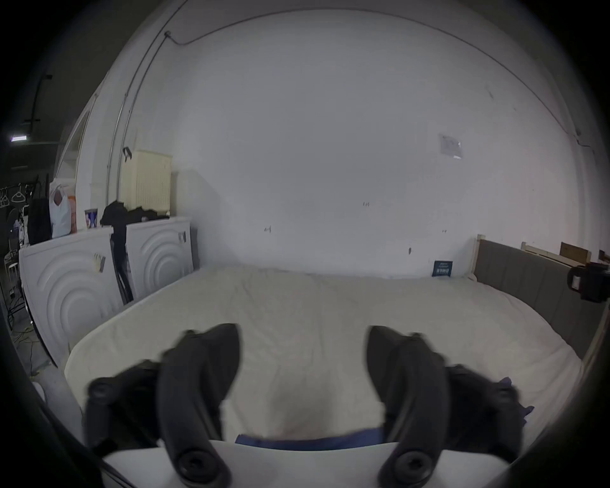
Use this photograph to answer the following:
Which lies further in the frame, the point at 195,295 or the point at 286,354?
the point at 195,295

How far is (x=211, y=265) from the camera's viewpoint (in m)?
1.123

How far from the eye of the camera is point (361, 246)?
1.150m

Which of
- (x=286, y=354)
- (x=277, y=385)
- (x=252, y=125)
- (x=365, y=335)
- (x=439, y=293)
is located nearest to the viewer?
(x=277, y=385)

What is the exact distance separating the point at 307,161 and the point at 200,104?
1.169 m

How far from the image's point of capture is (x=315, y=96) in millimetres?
993

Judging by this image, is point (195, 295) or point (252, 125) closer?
point (195, 295)

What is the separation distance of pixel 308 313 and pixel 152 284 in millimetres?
934

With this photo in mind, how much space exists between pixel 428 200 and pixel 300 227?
0.910m

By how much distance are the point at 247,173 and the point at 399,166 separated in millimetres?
1033

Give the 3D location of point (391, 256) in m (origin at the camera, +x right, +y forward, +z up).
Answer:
(0.580, 1.135, -0.078)

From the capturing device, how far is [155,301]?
0.590m

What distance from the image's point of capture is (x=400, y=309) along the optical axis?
26.97 inches

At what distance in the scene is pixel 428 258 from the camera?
1.098 m

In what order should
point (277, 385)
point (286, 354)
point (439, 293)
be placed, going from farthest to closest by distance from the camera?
point (439, 293), point (286, 354), point (277, 385)

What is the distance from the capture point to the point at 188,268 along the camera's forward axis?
117.3 centimetres

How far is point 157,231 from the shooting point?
84.8cm

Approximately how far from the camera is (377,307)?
2.362 ft

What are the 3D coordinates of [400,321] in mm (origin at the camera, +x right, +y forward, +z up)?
(369, 601, -296)

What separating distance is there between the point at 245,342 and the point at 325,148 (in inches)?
44.76

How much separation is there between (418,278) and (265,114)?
1568 millimetres

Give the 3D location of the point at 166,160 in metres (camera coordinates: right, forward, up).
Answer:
(-1.077, 1.040, 0.661)
